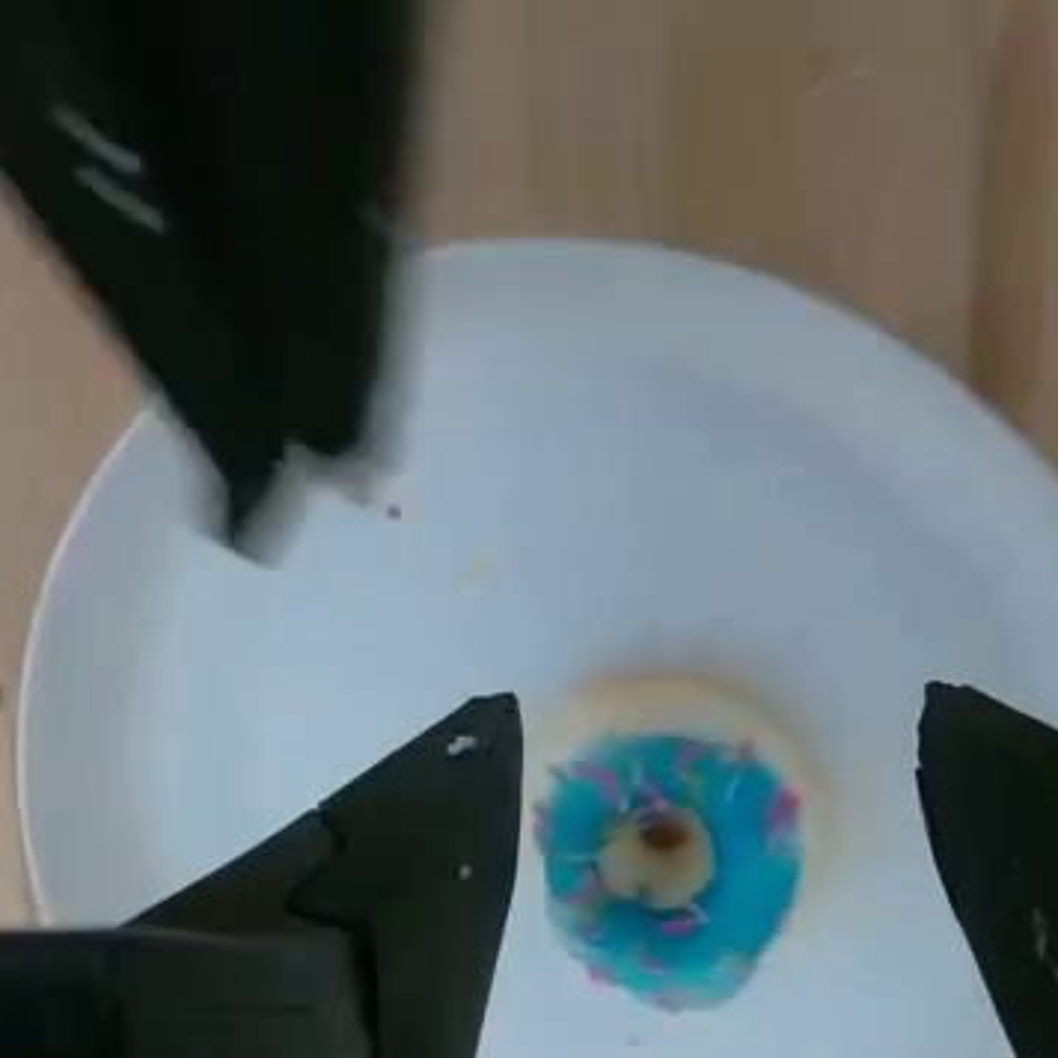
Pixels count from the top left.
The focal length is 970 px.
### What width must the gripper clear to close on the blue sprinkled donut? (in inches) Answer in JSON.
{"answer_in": 1.7}

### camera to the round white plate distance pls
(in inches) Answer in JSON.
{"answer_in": 5.6}

